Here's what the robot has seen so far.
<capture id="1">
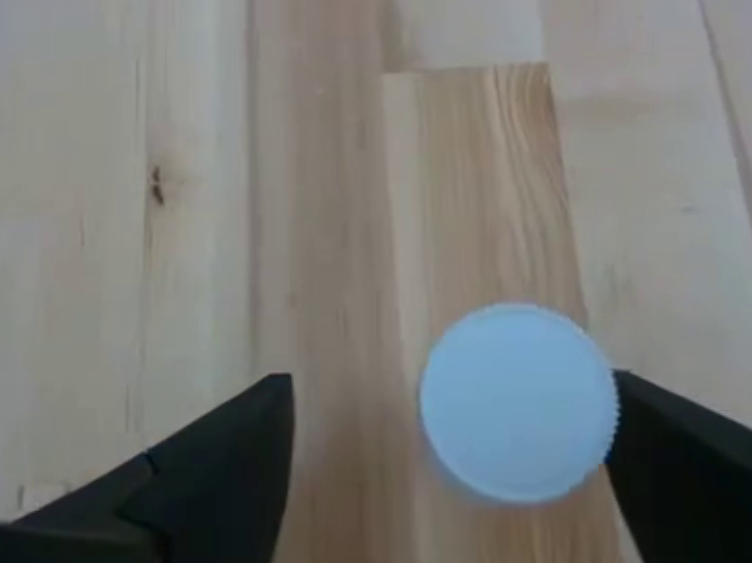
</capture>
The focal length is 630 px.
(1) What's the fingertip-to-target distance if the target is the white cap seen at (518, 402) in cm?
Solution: Approx. 3.0 cm
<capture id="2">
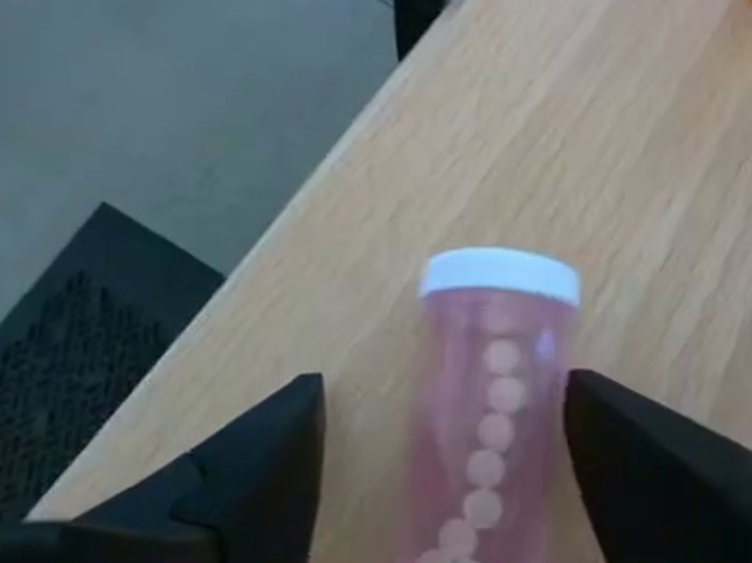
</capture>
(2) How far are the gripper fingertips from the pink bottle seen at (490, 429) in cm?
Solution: Approx. 1.3 cm
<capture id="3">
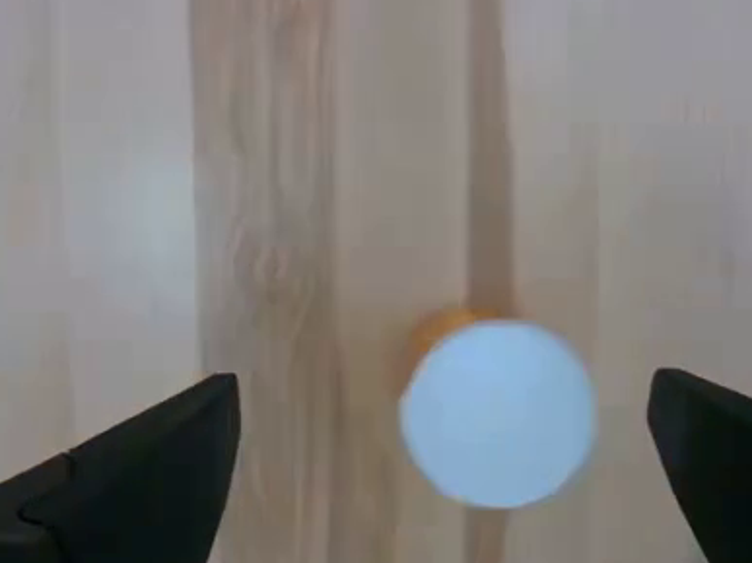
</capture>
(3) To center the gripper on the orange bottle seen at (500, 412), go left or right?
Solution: Right
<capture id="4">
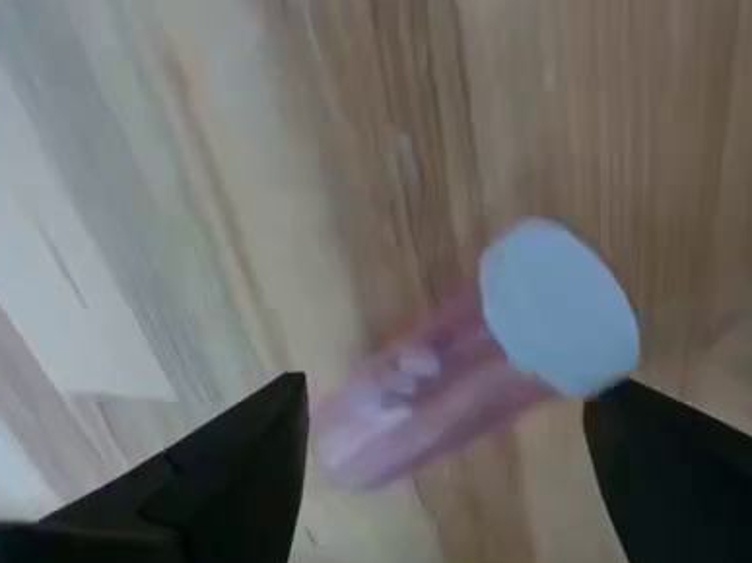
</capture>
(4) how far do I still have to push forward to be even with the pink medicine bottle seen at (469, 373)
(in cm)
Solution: Approx. 1.3 cm
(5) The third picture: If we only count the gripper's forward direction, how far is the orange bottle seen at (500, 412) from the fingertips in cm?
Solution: Approx. 3.2 cm
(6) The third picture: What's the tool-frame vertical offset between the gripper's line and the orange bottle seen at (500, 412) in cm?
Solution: 2.1 cm down
